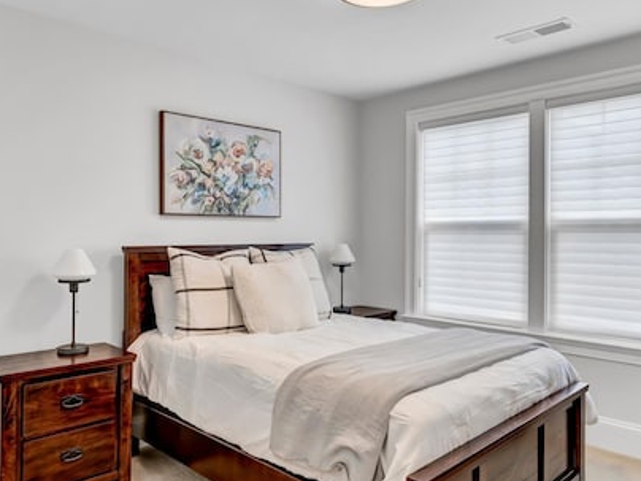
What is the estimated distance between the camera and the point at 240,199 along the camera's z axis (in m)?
3.80

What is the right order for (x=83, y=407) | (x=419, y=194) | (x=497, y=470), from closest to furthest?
(x=497, y=470)
(x=83, y=407)
(x=419, y=194)

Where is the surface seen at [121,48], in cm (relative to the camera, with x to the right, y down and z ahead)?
(-120, -116, 318)

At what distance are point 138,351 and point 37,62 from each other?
1695 millimetres

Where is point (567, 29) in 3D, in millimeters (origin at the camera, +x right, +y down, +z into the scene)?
(1417, -1212, 3004)

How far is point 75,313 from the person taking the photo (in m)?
2.94

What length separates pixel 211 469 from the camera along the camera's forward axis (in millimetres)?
2564

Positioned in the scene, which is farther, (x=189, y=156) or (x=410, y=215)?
(x=410, y=215)

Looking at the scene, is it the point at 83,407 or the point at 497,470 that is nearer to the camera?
the point at 497,470

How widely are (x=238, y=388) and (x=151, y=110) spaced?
6.18 ft

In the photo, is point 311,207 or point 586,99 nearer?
point 586,99

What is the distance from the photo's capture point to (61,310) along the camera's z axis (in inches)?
116

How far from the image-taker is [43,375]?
2.44 m

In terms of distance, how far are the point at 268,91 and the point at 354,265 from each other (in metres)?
1.69

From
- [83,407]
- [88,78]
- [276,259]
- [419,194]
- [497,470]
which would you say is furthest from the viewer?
[419,194]

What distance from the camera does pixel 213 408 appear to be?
2.52 metres

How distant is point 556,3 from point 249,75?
82.7 inches

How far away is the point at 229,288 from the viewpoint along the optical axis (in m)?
3.16

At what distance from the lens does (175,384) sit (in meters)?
2.80

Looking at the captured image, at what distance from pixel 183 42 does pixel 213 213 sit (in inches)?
44.2

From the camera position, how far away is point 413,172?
433cm

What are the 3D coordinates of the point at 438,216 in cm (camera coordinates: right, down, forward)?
(95, -19, 422)

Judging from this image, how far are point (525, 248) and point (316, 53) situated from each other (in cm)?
196
